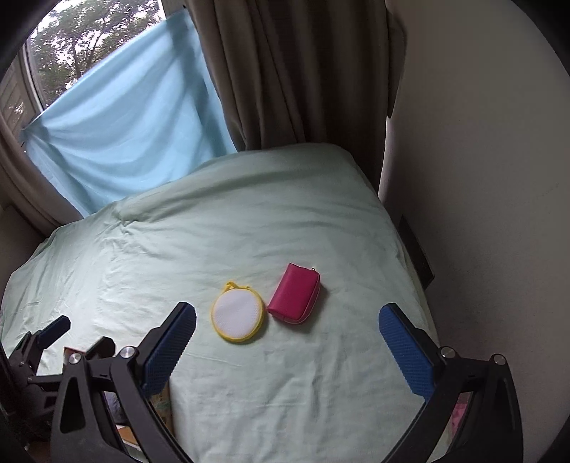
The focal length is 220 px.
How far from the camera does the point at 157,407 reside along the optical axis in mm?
263

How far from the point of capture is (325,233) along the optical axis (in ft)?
1.508

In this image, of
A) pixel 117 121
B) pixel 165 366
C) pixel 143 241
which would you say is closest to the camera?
pixel 165 366

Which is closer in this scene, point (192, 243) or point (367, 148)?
point (192, 243)

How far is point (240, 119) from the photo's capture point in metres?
0.572

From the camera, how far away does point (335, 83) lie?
1.795ft

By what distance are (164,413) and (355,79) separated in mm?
974

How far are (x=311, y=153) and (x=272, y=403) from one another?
0.594 metres

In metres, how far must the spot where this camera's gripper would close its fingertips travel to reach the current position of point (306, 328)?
0.257

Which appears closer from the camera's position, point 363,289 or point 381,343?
point 381,343

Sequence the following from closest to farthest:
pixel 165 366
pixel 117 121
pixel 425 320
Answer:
pixel 165 366 < pixel 425 320 < pixel 117 121

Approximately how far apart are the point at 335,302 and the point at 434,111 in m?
0.496

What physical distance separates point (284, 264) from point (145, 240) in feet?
1.409

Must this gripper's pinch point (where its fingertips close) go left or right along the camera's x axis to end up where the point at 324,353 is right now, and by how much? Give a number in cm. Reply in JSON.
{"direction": "right", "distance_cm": 6.6}

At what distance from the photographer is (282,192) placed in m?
0.543

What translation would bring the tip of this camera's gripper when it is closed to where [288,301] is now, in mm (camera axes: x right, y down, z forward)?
(6, 60, 224)

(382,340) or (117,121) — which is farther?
(117,121)

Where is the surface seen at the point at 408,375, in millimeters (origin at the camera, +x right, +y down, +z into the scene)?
(56, 60, 73)

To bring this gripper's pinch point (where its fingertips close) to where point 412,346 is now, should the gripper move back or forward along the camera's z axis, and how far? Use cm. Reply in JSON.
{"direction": "back", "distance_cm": 5.4}

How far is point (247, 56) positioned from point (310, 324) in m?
0.647

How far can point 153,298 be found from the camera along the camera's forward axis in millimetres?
448

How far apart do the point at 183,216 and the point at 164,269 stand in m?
0.166

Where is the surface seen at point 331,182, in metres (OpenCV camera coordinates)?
(0.121, -0.151, 0.528)

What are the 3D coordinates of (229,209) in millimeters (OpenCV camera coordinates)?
(-139, -86, 551)

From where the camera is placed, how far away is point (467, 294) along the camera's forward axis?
365 mm

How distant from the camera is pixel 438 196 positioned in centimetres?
44.7

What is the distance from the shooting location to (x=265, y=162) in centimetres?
57.8
